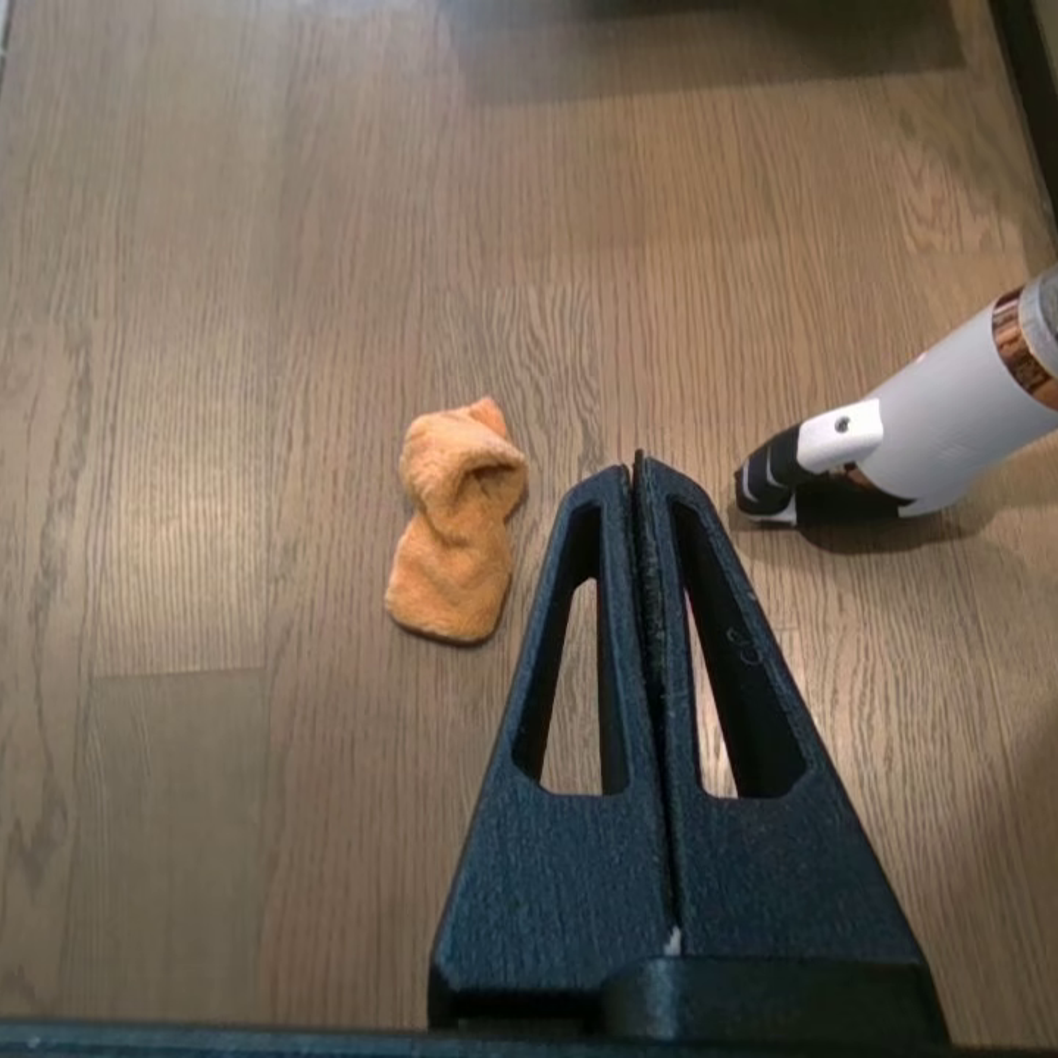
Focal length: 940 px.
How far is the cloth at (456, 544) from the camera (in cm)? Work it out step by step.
Real size ≈ 17.9 cm
Edges: (445, 642), (472, 403)
Size in the image = sqrt((472 - 445)^2 + (642 - 403)^2) = 241 px
Distance = focal length * real size / size in the image = 940 * 17.9 / 241 = 69.8 cm
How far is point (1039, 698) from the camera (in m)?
0.643
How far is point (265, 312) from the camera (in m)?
0.766
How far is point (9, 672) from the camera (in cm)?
68.3
